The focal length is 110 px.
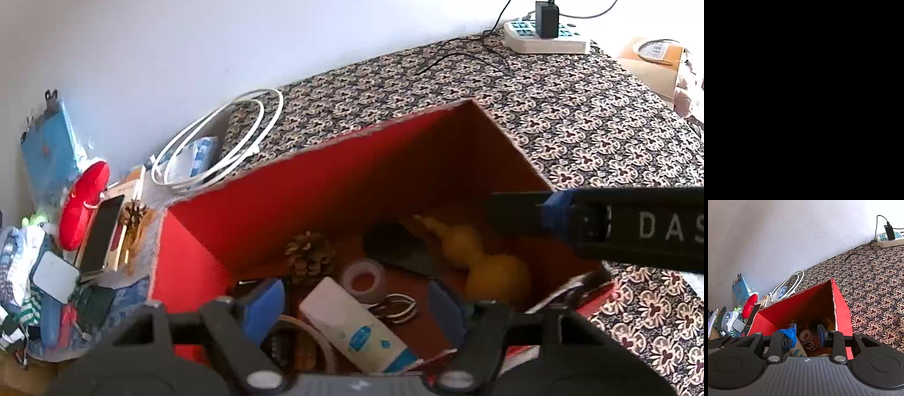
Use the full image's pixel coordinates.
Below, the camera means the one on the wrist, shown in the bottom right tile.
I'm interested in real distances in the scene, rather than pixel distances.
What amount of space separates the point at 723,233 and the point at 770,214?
42.6 cm

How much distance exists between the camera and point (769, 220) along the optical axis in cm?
50.6

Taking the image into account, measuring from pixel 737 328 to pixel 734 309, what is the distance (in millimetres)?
545

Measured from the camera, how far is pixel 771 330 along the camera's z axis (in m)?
0.405

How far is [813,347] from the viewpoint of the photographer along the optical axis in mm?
294

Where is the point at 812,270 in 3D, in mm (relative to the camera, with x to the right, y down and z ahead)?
(37, -161, 638)

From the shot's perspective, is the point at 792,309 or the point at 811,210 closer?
the point at 792,309

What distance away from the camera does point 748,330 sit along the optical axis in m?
0.634

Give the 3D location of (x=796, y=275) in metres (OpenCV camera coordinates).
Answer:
(-0.062, -0.142, 0.713)

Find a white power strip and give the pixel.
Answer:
(898, 242)

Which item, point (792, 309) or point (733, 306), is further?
point (733, 306)

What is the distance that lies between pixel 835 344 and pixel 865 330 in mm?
224

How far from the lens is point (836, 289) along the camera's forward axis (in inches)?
9.84

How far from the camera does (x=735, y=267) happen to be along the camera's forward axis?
774 millimetres

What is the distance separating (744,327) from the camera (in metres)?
0.587

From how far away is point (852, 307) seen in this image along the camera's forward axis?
0.318 m

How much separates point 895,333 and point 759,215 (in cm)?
79.8

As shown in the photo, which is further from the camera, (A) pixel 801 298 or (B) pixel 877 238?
(B) pixel 877 238
